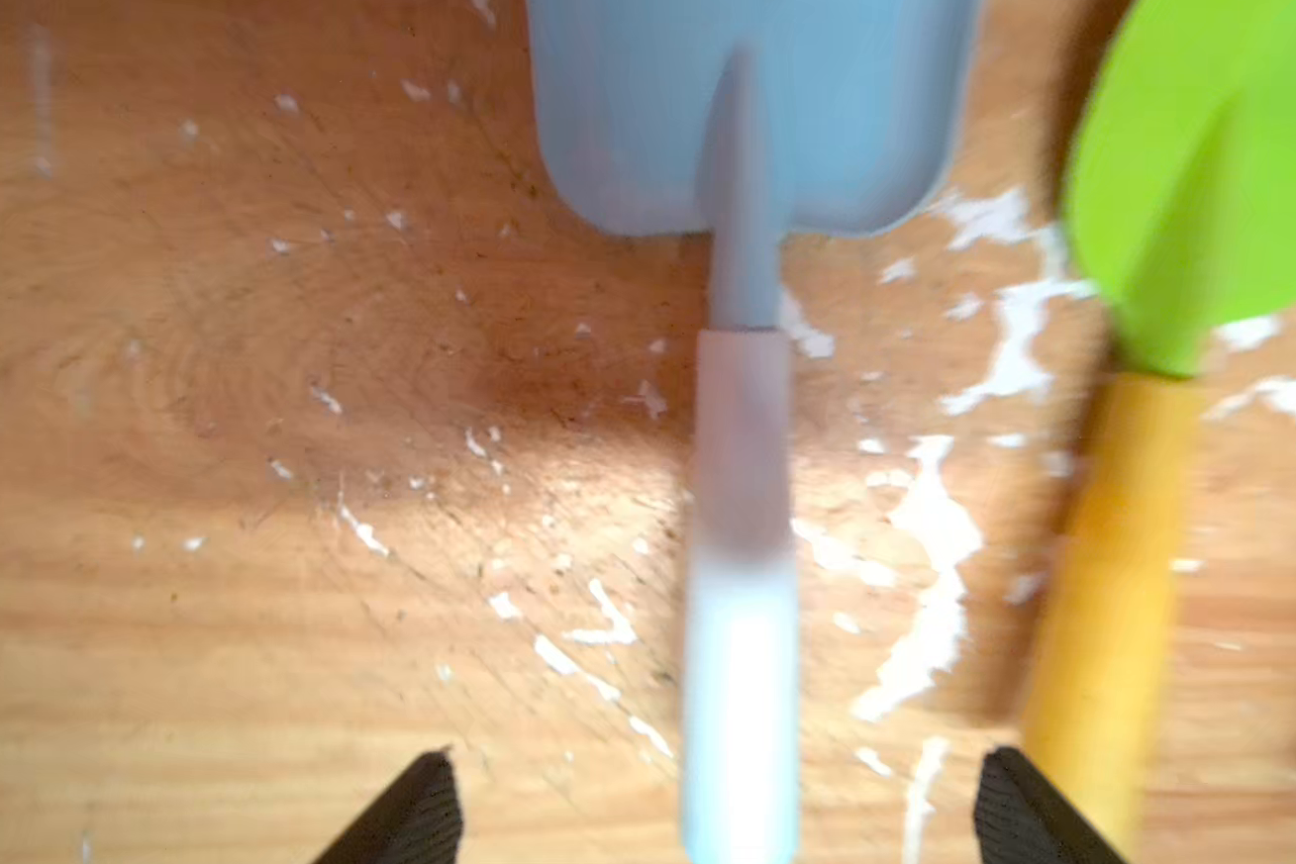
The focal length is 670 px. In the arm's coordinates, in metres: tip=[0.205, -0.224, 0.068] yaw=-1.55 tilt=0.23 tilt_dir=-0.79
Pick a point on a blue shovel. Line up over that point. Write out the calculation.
Blue shovel: at (743, 409)
Where the gripper would land: (682, 632)
Offset right in the picture: about 0.012 m
Offset up in the picture: about 0.040 m
Picture right, in the arm's axes = (cos(yaw), sin(yaw)) = (cos(-1.55), sin(-1.55)) = (0.021, -1.000)
Picture up, in the arm's axes = (-sin(yaw), cos(yaw)) = (1.000, 0.021)
Move = offset right * picture right + offset up * picture up = 0.012 * (0.021, -1.000) + 0.040 * (1.000, 0.021) = (0.040, -0.011) m
Target = tip + move = (0.205, -0.224) + (0.040, -0.011) = (0.245, -0.235) m
Length of the move = sqrt(0.040^2 + (-0.011)^2) = 0.041 m
Lined up to begin with (within 0.02 m)? 0.041 >= 0.02, so no
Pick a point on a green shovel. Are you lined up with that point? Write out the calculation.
Green shovel: at (1274, 100)
Where the gripper would land: (682, 632)
Offset right in the picture: about 0.119 m
Offset up in the picture: about 0.090 m
Picture right, in the arm's axes = (cos(yaw), sin(yaw)) = (cos(-1.55), sin(-1.55)) = (0.021, -1.000)
Picture up, in the arm's axes = (-sin(yaw), cos(yaw)) = (1.000, 0.021)
Move = offset right * picture right + offset up * picture up = 0.119 * (0.021, -1.000) + 0.090 * (1.000, 0.021) = (0.092, -0.117) m
Target = tip + move = (0.205, -0.224) + (0.092, -0.117) = (0.297, -0.341) m
Length of the move = sqrt(0.092^2 + (-0.117)^2) = 0.149 m
Lined up (within 0.02 m)? 0.149 >= 0.02, so no
